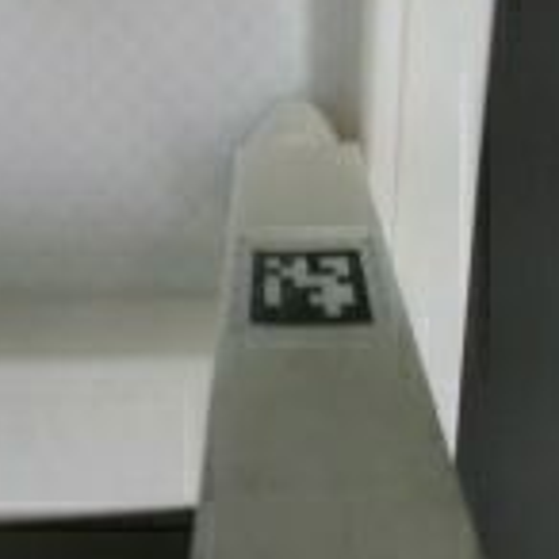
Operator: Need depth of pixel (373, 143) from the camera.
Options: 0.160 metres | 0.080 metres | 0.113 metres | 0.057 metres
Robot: 0.160 metres
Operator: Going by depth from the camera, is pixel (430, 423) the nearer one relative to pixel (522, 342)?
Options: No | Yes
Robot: Yes
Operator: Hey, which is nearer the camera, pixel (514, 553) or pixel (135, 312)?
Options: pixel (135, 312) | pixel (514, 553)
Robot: pixel (135, 312)
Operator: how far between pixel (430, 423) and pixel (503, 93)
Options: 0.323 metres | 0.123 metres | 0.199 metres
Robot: 0.123 metres
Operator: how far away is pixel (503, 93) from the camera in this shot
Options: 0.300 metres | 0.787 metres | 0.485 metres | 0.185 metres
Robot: 0.185 metres
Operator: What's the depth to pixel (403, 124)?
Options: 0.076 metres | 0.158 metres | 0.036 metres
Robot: 0.158 metres
